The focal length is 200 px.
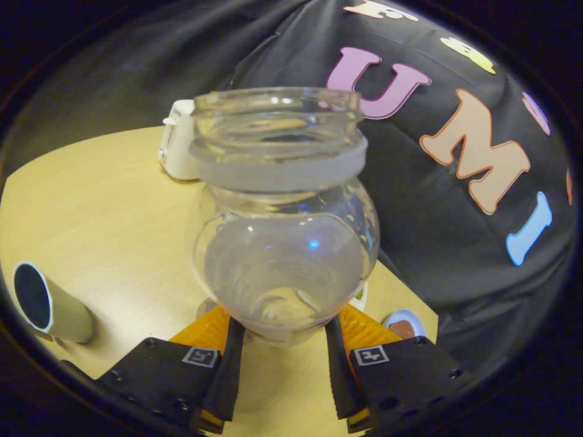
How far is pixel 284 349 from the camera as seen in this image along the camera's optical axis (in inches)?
8.20

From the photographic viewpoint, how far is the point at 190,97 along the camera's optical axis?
24.67 inches

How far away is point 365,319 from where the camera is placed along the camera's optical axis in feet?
0.324

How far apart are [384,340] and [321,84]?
755 mm

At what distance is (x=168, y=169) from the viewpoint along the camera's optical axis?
33.4cm

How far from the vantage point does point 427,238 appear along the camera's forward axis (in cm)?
50.2

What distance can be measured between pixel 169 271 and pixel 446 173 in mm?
667

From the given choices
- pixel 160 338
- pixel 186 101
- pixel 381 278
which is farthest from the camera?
pixel 381 278

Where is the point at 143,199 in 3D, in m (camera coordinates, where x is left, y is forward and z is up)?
(0.263, 0.284, 0.041)

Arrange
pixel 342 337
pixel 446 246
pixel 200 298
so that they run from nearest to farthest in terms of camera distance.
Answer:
pixel 342 337 → pixel 200 298 → pixel 446 246

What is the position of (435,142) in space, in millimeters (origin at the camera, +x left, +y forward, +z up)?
(-399, 406, 248)

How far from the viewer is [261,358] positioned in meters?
0.187

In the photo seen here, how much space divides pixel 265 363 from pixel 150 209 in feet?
1.054

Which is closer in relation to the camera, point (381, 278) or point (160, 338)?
point (160, 338)

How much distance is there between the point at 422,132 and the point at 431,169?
125 millimetres

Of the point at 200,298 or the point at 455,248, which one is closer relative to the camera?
the point at 200,298

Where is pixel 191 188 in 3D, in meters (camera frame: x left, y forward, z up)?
(0.198, 0.358, 0.070)

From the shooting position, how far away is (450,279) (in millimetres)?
457

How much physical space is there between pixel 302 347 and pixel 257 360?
6.8 cm

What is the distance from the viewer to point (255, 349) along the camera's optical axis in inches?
7.65

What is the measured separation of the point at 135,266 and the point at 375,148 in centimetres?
64.8

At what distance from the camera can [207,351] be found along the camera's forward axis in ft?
0.202

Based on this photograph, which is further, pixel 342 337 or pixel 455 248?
pixel 455 248
